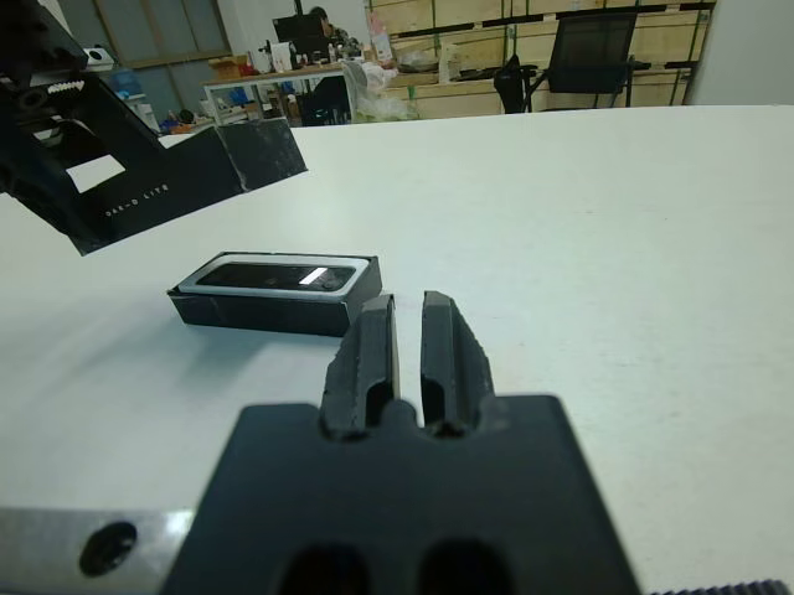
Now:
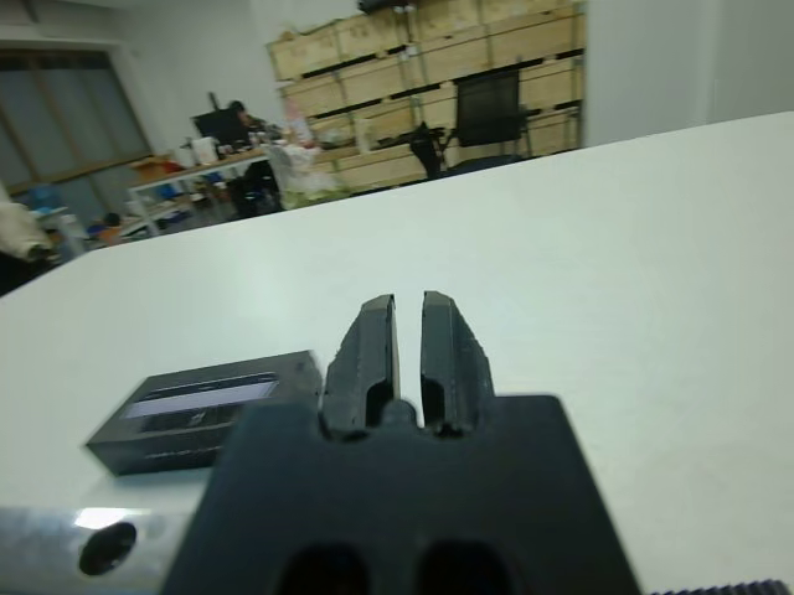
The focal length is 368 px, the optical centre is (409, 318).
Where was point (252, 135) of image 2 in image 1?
[331, 47]
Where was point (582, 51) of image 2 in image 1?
[711, 6]
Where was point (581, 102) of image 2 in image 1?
[696, 64]
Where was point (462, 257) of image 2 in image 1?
[542, 194]
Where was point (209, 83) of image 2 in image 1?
out of view
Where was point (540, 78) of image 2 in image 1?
[657, 28]
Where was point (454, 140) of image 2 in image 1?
[544, 83]
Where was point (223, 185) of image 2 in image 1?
[294, 98]
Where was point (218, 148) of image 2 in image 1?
[295, 56]
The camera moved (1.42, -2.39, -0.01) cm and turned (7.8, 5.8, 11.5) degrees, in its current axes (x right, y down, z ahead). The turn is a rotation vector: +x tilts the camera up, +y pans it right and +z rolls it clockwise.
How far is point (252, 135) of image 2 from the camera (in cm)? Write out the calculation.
In image 1: (331, 47)
Lens distortion: small
Corrected for the turn = (331, 47) rotated by (-7.8, -5.8, -11.5) degrees = (254, 133)
Disparity in x = 254 − 252 = 2 px, too small to triangulate
Depth ≈ 329.0 cm
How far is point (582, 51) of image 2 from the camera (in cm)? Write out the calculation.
In image 1: (711, 6)
Lens distortion: too large to triangulate
Depth ≈ 219.3 cm
